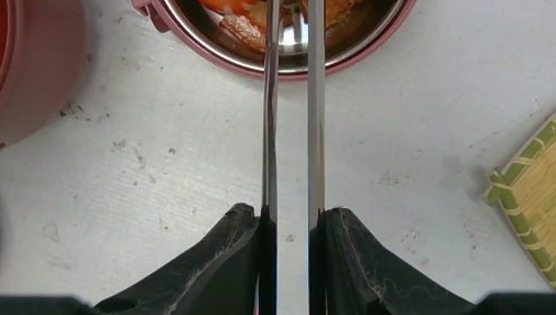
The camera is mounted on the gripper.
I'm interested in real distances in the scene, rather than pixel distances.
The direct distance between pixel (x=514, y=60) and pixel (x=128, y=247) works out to 27.6 centimeters.
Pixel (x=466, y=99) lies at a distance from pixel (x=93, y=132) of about 23.7 centimeters.
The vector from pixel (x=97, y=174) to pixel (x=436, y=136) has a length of 21.8 centimeters.
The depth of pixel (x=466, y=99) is 29.9 centimeters.
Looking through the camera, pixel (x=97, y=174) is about 30.9 centimeters away.
